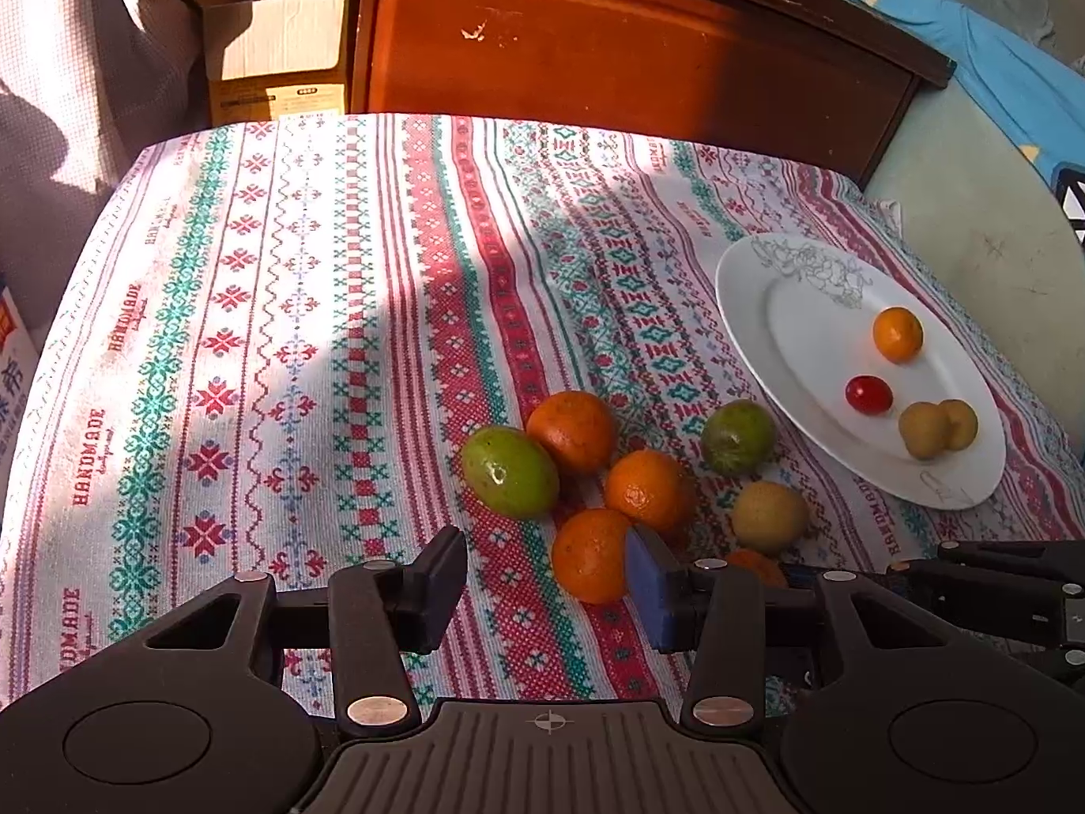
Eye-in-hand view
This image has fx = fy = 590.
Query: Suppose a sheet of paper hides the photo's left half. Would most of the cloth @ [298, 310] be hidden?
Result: yes
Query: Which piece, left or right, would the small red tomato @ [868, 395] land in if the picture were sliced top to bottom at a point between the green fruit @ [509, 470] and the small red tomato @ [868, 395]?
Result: right
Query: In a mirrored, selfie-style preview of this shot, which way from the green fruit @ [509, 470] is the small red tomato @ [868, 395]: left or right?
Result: left
